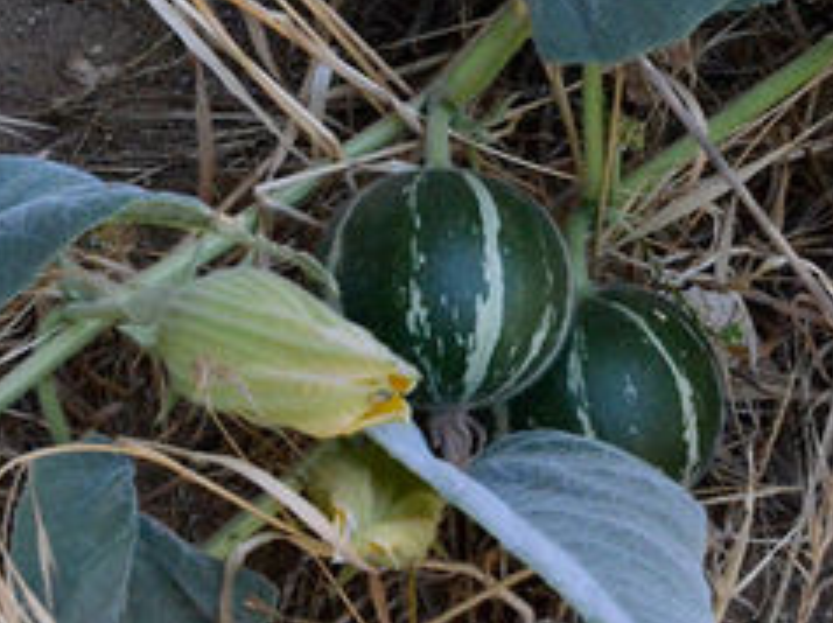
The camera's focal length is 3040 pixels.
Tell me the width of the green striped gourd @ (456, 281) in the real world. (in mm) Tell me briefly.

Something like 80 millimeters.

Tell me the width of the yellow flower bud @ (271, 351) in the real world. (in mm) Tell me briefly.

Something like 42 millimeters.

how long is the yellow flower bud @ (271, 351)
(in mm) Tell me briefly.

88 millimeters or so.

